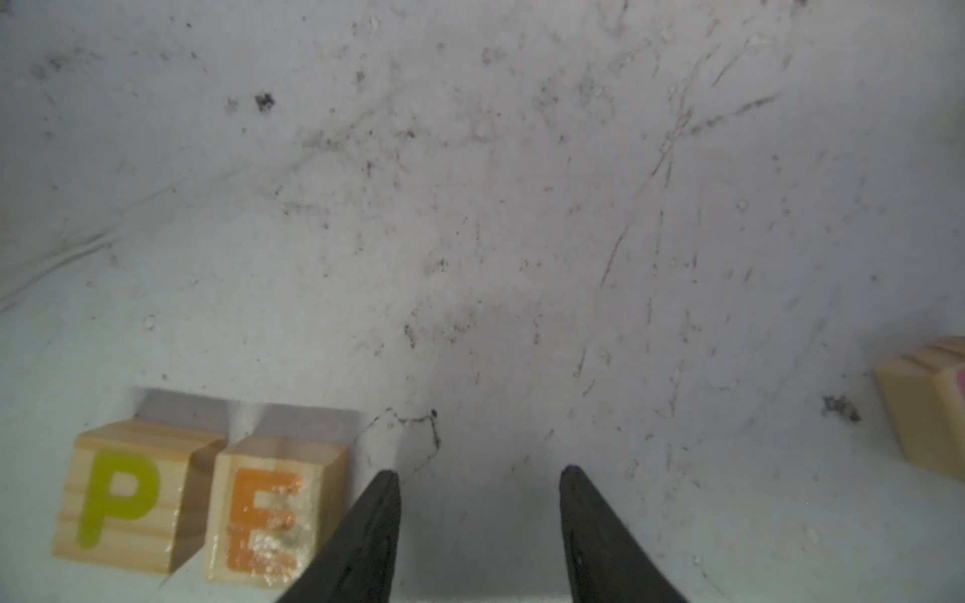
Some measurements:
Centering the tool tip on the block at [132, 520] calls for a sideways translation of 8.8 cm to the left.
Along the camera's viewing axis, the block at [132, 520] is 8.6 cm out.
